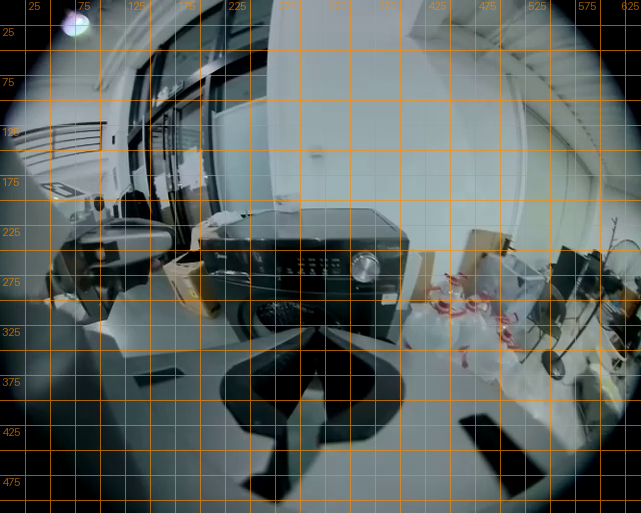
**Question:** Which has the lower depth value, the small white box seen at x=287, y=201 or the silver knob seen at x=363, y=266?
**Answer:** the silver knob

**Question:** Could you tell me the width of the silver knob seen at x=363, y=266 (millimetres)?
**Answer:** 67mm

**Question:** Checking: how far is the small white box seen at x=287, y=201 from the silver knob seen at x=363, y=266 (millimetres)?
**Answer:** 526mm

